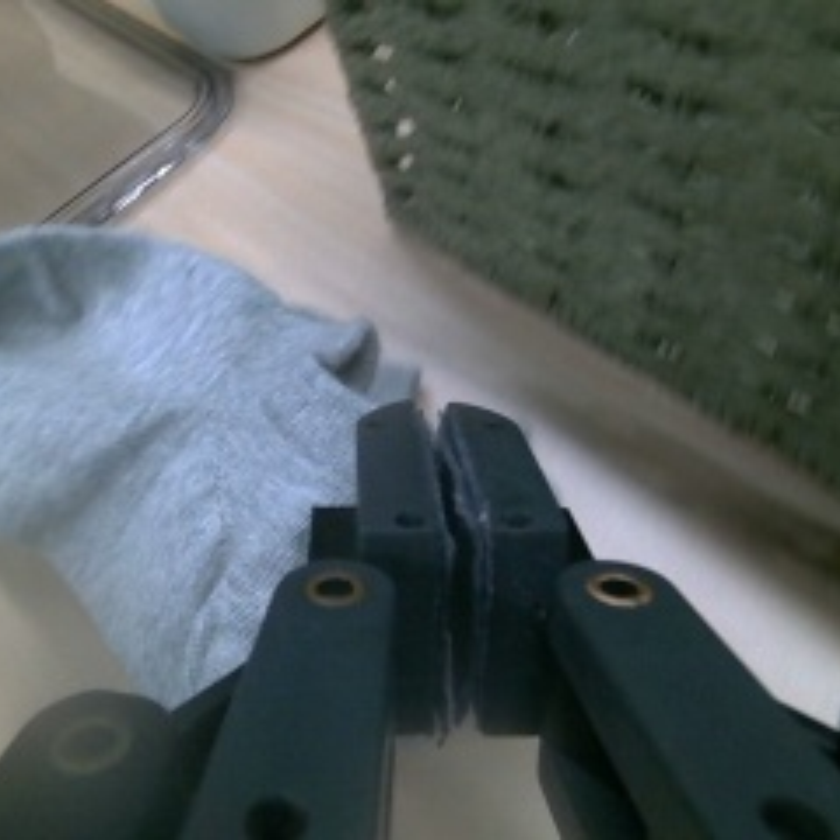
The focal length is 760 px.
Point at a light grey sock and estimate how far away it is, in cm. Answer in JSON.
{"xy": [120, 425], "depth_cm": 13.8}
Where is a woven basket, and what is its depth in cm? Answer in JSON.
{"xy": [778, 183], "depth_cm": 10.9}
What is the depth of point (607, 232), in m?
0.146
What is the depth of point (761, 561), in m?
0.144
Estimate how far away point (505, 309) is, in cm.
19.1
